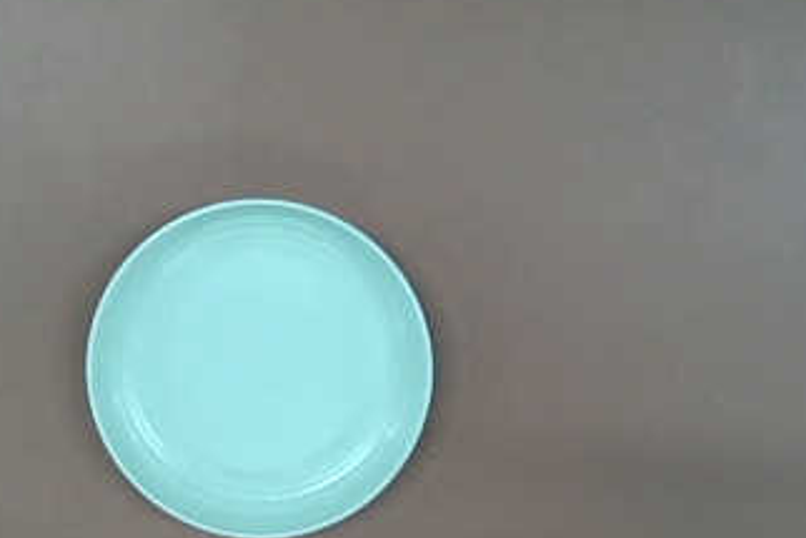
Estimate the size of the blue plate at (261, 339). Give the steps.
True size ≈ 19.9 cm
Opposite edges: (88, 370), (431, 370)
Size in the image = 431 − 88 = 343 px
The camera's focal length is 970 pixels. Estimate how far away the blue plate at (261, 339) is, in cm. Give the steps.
Distance from the camera = focal length × true size ÷ size in the image = 970 × 19.9 ÷ 343 = 56.3 cm
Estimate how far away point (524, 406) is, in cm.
58.6
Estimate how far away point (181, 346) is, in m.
0.577
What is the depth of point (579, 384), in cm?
58.3
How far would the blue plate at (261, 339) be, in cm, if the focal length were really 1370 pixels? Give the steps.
Distance from the camera = focal length × true size ÷ size in the image = 1370 × 19.9 ÷ 343 = 79.5 cm
